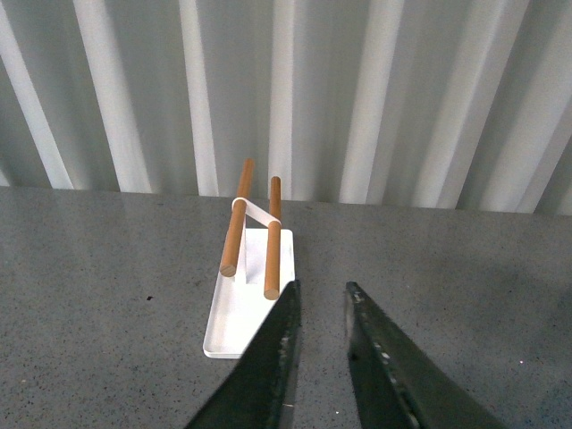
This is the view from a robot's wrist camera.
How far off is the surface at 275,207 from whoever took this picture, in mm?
453 mm.
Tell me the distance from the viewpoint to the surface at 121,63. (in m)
0.580 m.
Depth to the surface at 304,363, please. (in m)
0.396 m.
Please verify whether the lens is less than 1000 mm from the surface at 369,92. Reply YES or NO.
YES.
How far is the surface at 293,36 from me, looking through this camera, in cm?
54.3 cm.
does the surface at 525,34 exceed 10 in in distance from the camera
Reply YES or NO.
YES.
